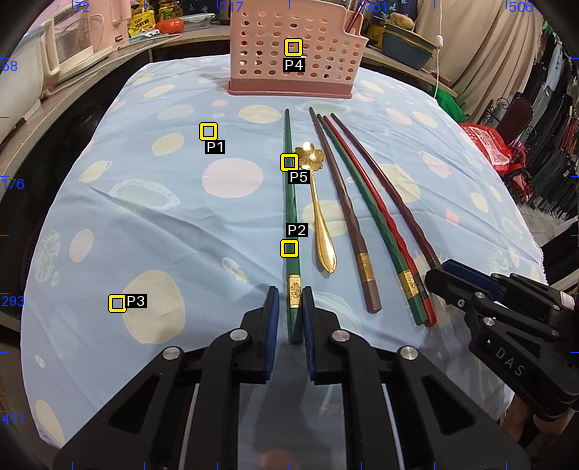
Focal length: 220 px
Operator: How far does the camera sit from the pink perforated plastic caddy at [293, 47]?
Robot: about 0.203 m
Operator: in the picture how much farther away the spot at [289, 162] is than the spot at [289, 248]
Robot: about 0.042 m
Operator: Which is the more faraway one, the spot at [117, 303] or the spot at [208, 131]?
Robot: the spot at [208, 131]
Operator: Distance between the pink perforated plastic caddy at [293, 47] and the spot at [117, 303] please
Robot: about 0.312 m
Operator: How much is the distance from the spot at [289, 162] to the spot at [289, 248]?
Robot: about 0.081 m
